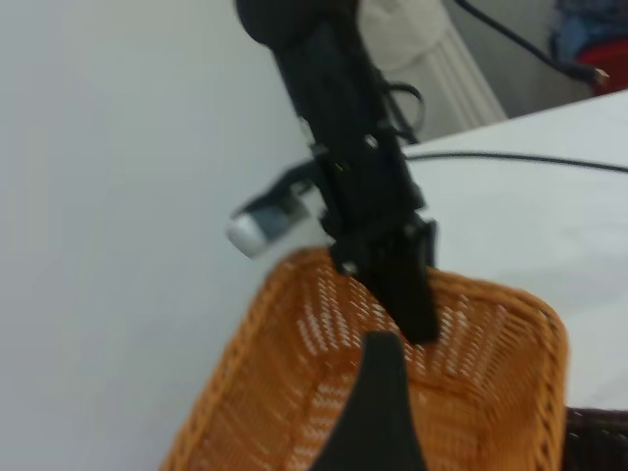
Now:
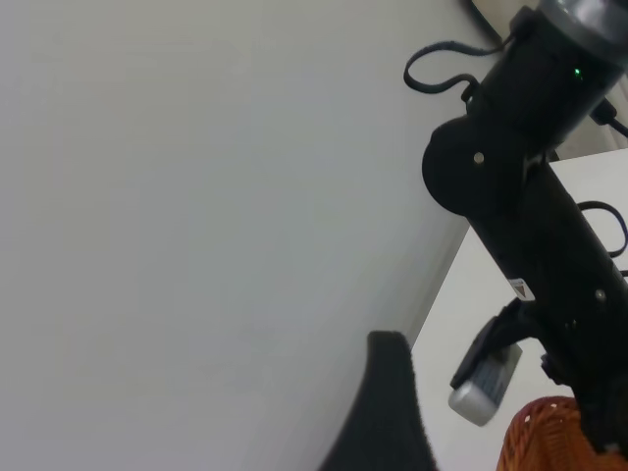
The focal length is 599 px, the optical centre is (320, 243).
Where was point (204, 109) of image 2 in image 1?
[33, 107]
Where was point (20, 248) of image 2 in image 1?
out of view
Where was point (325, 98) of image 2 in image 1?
[173, 92]
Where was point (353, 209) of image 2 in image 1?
[214, 206]
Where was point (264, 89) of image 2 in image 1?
[103, 84]
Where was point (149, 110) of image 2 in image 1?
out of view
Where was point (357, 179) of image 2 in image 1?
[216, 174]
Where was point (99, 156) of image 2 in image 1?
out of view
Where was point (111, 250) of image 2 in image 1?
out of view
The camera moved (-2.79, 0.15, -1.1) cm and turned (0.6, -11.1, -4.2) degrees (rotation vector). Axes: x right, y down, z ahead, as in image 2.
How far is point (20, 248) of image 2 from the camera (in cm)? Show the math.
Match in image 1: out of view, so can't triangulate
Depth by eye ≈ 55.2 cm
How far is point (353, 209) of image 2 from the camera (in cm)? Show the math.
Match in image 1: (214, 206)
Lens distortion: small
Without the rotation = (214, 206) rotated by (-0.6, 11.1, 4.2) degrees = (334, 209)
Disparity in x = 334 − 353 = -19 px
Pixels from centre = 334 − 320 = 14 px
Depth = (focal length × move right − pixels from centre × move ahead) / disparity = (599 × (-2.79) − 14 × (-1.1)) / (-19) = (-1671.21 − (-15.4)) / (-19) = -1655.81 / (-19) = 87.1 cm
